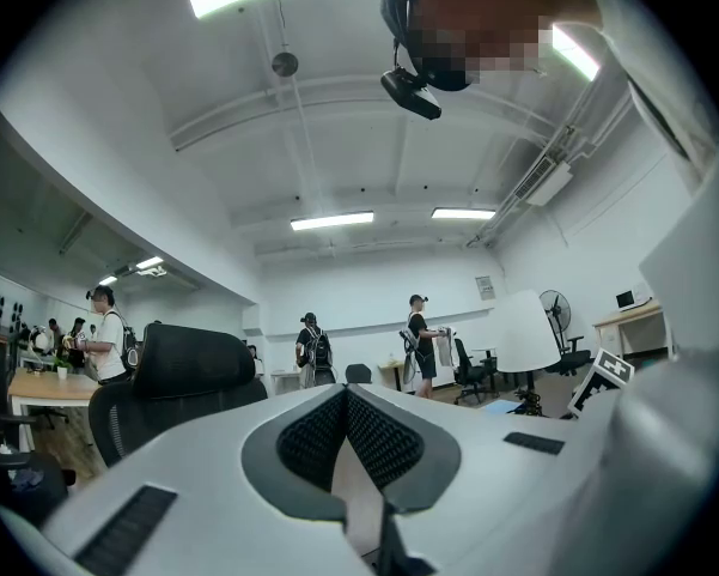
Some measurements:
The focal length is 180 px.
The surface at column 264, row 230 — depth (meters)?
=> I'd say 3.22 m.
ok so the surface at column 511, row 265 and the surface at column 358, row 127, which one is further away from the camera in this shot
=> Farther: the surface at column 511, row 265
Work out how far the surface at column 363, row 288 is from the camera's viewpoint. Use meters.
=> The depth is 3.88 m.
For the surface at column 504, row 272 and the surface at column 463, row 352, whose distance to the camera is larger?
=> The surface at column 504, row 272 lies farther out.
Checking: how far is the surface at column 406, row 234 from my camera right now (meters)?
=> 3.80 m, roughly.
